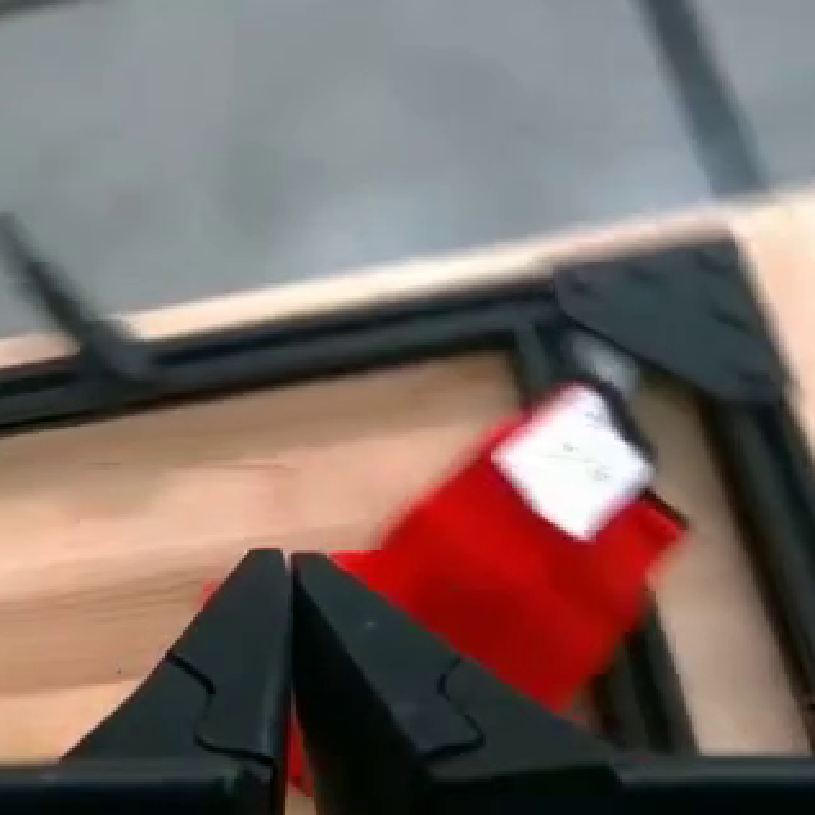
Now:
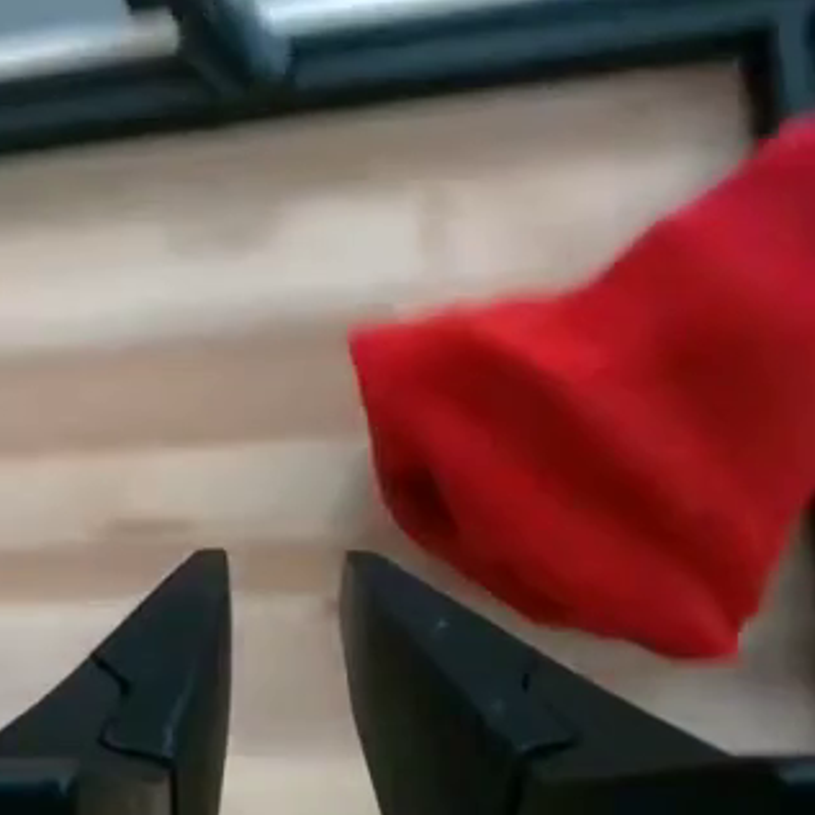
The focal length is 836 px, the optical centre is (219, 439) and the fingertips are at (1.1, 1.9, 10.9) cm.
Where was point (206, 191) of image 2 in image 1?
[94, 470]
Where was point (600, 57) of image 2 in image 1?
[386, 358]
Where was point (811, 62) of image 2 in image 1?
[548, 357]
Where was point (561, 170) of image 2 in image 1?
[371, 444]
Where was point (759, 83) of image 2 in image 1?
[518, 369]
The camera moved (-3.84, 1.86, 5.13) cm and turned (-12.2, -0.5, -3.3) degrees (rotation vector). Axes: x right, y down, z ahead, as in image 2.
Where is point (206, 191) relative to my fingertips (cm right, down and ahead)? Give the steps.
In image 1: (94, 470)
Lens distortion: small
Corrected for the turn = (94, 470) rotated by (12.2, 0.5, 3.3) degrees = (103, 283)
Shift in x = 103 - 206 = -103 px
Pixels from centre = 103 - 219 = -116 px
Depth = (focal length · move right - pixels from centre · move ahead) / shift = (836 · (-3.84) - (-116) · 5.13) / (-103) = (-3210.24 - (-595.08)) / (-103) = -2615.16 / (-103) = 25.4 cm
Right of the camera = (x - centre x) · depth / focal length = (206 - 219) · 25.4 / 836 = -0.4 cm
Down from the camera = (y - centre y) · depth / focal length = (191 - 439) · 25.4 / 836 = -7.5 cm
From the fingertips = (right, down, depth) - fingertips = (-0.4, -7.5, 25.4) - (1.1, 1.9, 10.9) = (-1.5, -9.4, 14.5) cm
Between the fingers? no
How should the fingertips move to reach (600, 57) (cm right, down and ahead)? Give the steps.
In image 1: (386, 358)
Lens distortion: small
Corrected for the turn = (386, 358) rotated by (12.2, 0.5, 3.3) degrees = (411, 182)
Shift in x = 411 - 600 = -189 px
Pixels from centre = 411 - 219 = 192 px
Depth = (focal length · move right - pixels from centre · move ahead) / shift = (836 · (-3.84) - 192 · 5.13) / (-189) = (-3210.24 - 984.96) / (-189) = -4195.2 / (-189) = 22.2 cm
Right of the camera ≈ 10.2 cm
Down from the camera ≈ -10.3 cm
From the fingertips = (right, down, depth) - fingertips = (10.2, -10.3, 22.2) - (1.1, 1.9, 10.9) = (9.1, -12.2, 11.3) cm
Between the fingers? no
